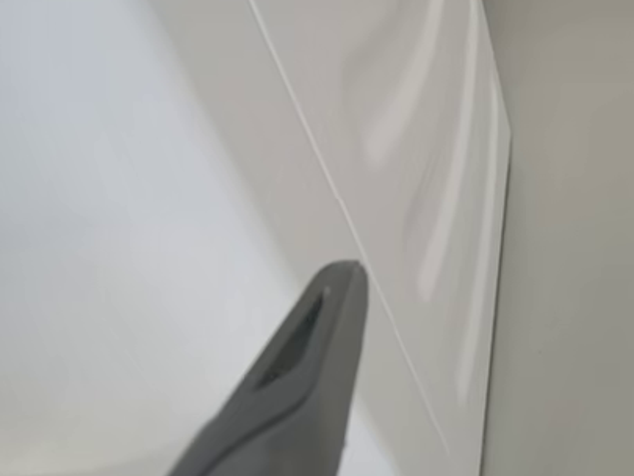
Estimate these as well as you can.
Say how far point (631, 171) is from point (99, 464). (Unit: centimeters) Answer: 51.2 cm
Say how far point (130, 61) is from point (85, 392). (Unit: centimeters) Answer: 18.0 cm
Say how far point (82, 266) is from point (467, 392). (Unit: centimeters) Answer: 28.2 cm
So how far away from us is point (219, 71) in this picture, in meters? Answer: 0.239 m
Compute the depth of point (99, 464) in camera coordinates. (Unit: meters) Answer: 0.404 m
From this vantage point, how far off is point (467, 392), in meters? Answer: 0.492 m
